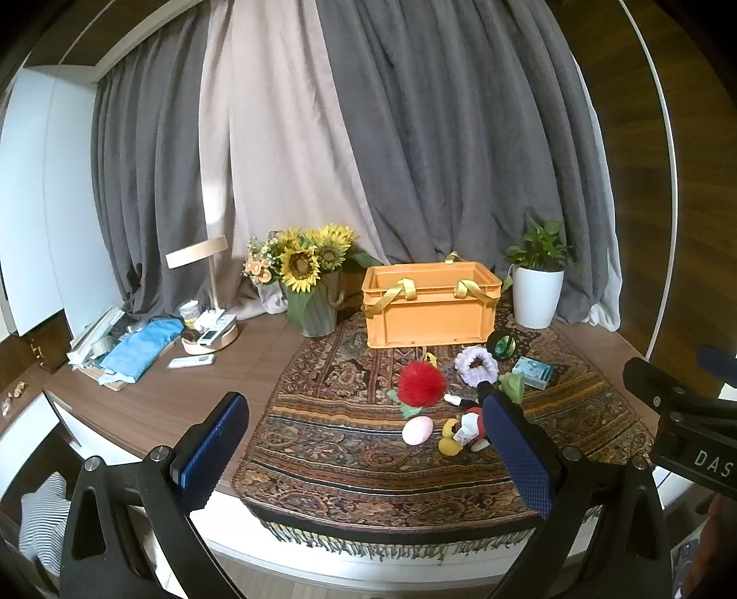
Of the red pom-pom flower at (422, 384) and the white potted plant at (537, 295), which sits deeper in the scene?
white potted plant
Of the light blue box at (533, 372) and the pink egg at (417, 430), which sits deeper in the scene?
light blue box
Of the green ball at (501, 344) and the green soft toy at (512, 386), which sits deeper in the scene?
green ball
Of the orange crate at (429, 307) and the point at (225, 481), which sits deeper in the scene?
orange crate at (429, 307)
Of the black mouse plush at (465, 431) and the point at (552, 449), which sits deeper in the scene?
black mouse plush at (465, 431)
Of the patterned rug at (350, 466) and the point at (227, 114), which sits deeper in the scene?
point at (227, 114)
I'd like the distance from the camera to the point at (253, 508). Give it in inches. No need to be exact. Digits only.
11
